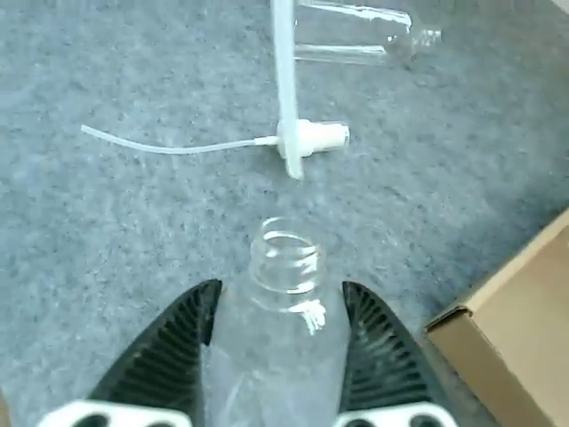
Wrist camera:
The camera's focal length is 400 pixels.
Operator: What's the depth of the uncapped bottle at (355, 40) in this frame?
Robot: 31 centimetres
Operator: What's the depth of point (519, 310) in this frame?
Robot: 22 centimetres
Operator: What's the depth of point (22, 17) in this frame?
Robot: 27 centimetres
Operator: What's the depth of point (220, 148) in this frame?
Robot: 24 centimetres
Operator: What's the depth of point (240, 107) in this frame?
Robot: 26 centimetres
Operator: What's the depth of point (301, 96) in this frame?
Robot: 27 centimetres
